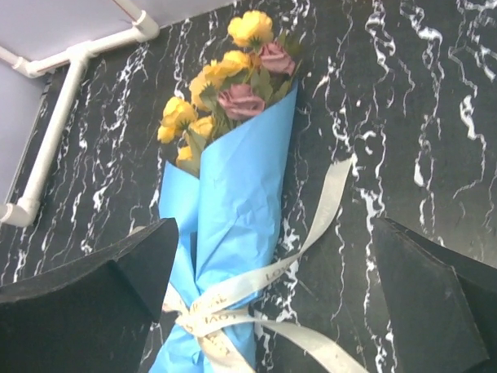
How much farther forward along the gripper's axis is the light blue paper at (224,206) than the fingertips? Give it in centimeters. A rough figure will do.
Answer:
It's 13 cm.
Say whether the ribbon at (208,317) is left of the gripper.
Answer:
yep
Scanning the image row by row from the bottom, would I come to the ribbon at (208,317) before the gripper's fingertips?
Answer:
Yep.
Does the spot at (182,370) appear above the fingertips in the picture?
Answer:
Nope.
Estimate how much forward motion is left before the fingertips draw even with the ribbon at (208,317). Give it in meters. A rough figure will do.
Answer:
0.04 m along the approach axis.
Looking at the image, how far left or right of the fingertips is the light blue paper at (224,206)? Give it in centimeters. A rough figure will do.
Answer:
It comes to 5 cm to the left.
